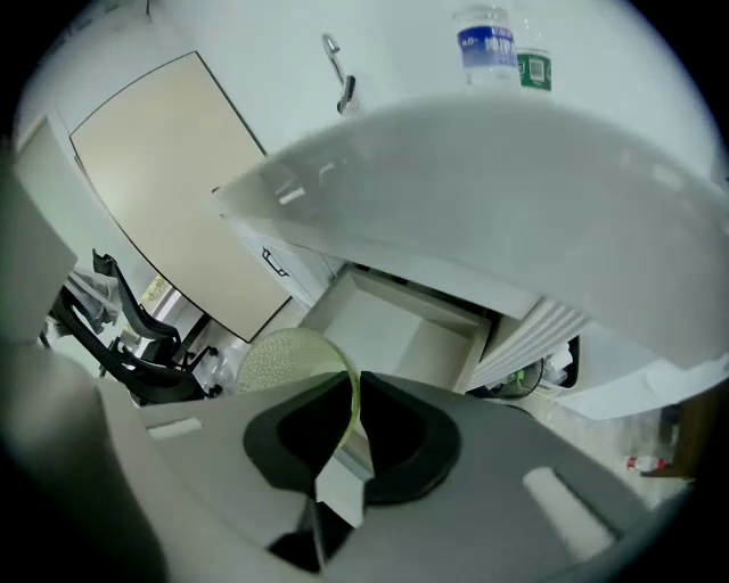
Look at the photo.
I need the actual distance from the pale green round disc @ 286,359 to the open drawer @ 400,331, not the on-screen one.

0.214 m.

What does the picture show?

A gripper holds a pale round disc near an open, empty drawer beneath a white countertop, with bottles above and a black office chair in the background.

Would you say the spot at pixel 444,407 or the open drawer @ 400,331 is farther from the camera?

The open drawer @ 400,331.

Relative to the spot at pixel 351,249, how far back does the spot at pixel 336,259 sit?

0.126 m.

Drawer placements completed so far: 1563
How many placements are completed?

1563 drawer placements have been completed so far.

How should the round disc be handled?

Keep a steady grip on its rim and lower it gently so it doesn't slip or knock the drawer.

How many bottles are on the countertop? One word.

Two

